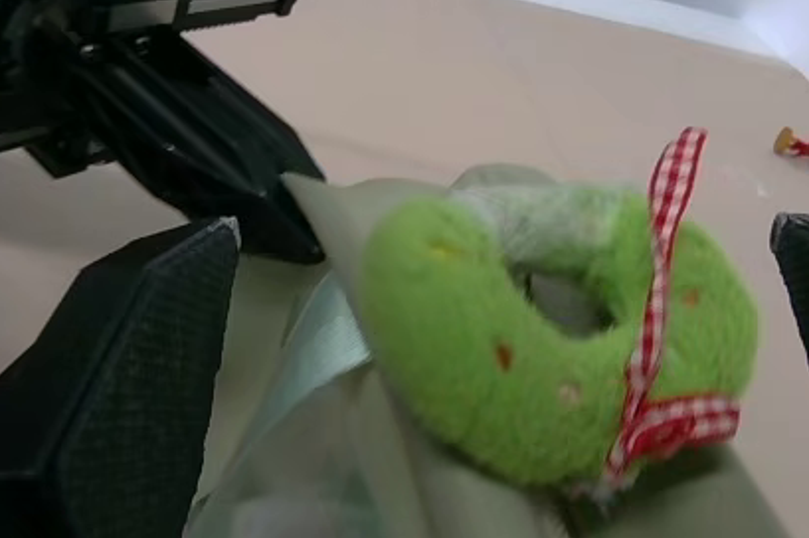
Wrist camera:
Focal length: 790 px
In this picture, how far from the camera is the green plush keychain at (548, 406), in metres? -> 0.105 metres
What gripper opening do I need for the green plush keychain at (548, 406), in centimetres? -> 5.8 centimetres
